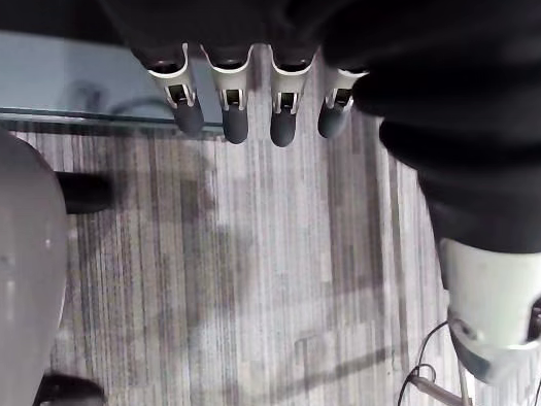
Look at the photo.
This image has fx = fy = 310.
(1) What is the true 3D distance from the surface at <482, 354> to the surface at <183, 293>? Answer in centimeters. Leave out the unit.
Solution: 56.4
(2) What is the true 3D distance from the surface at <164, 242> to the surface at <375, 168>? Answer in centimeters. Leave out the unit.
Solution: 54.4
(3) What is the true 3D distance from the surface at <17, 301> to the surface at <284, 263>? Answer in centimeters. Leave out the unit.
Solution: 56.8
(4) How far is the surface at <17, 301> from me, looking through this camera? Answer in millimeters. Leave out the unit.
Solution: 157
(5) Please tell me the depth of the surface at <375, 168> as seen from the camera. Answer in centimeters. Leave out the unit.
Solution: 81.0
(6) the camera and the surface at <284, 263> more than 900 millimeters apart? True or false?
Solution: False.
